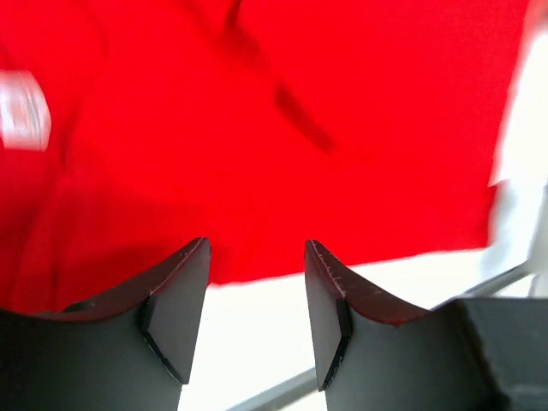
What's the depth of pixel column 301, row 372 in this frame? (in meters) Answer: I'd estimate 0.326m.
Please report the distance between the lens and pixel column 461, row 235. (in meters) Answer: Estimated at 0.458m.
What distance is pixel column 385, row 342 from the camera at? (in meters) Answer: Around 0.048m.
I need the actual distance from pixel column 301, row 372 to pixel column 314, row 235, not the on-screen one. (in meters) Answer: That's roughly 0.142m.
